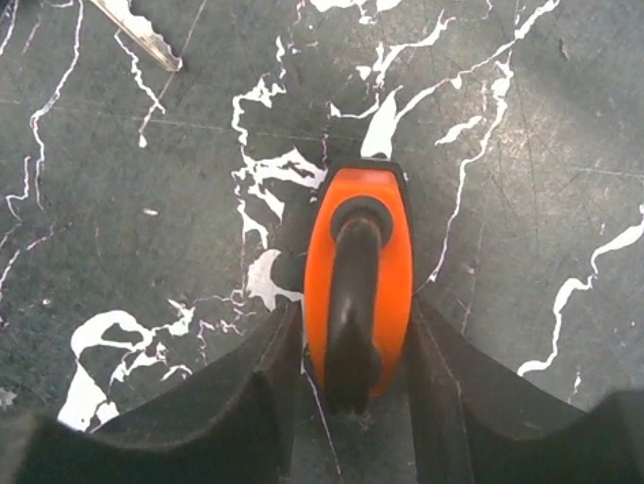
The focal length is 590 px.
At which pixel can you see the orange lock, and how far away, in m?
[391,258], 0.114 m

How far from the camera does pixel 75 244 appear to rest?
0.516ft

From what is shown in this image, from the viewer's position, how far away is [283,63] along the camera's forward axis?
0.142 m

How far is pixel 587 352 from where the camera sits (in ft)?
0.494

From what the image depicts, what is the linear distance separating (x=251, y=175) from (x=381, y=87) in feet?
0.127

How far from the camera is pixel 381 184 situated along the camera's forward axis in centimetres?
12.3

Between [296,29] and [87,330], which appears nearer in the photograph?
[296,29]

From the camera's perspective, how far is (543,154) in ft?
0.462

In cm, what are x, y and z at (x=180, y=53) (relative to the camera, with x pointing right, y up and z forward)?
(-3.4, 4.5, 14.4)

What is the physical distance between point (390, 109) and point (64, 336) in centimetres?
10.5

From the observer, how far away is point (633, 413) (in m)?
0.034

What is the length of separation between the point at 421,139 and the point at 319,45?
0.109ft

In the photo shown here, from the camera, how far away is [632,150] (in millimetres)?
139

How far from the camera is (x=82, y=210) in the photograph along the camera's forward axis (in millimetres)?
155

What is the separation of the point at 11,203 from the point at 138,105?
43mm

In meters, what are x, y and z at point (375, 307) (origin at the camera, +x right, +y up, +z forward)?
(0.010, -0.012, 0.112)
